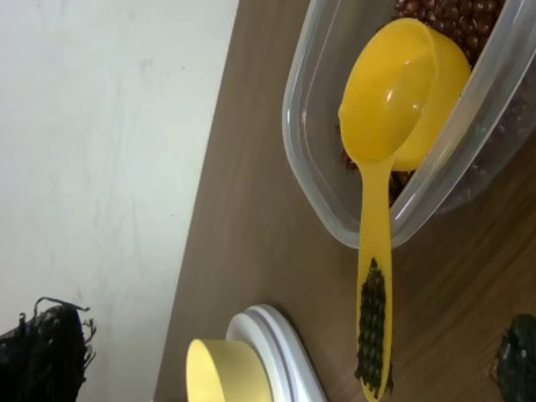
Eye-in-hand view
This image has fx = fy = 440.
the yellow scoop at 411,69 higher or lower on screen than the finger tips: higher
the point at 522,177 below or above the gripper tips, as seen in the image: above
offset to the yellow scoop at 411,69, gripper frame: 5.3 cm right; 2.9 cm up; 13.7 cm forward
